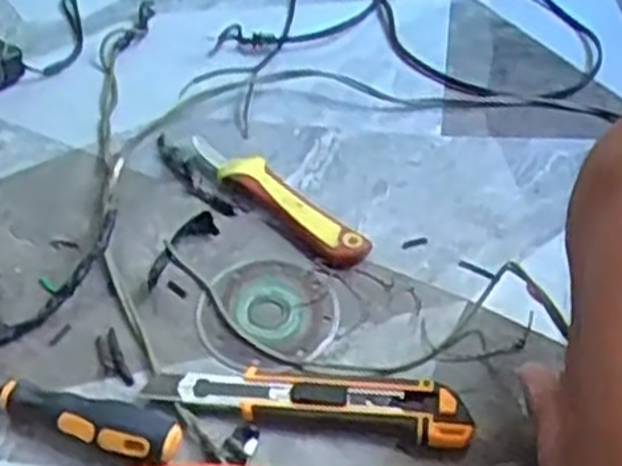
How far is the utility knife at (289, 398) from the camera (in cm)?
58.3
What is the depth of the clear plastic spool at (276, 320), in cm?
63.7
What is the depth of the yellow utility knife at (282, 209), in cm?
69.1
